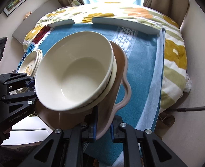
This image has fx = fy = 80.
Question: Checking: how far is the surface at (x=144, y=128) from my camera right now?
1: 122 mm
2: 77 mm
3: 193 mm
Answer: 1

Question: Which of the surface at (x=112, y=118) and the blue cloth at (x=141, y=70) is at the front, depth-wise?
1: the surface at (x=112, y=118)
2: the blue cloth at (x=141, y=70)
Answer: 1

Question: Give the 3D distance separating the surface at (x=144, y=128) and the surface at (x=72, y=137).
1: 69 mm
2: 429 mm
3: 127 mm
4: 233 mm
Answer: 3

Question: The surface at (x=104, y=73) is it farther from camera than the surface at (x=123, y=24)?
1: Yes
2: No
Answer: 2

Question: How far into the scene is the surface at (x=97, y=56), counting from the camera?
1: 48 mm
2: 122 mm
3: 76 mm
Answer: 2

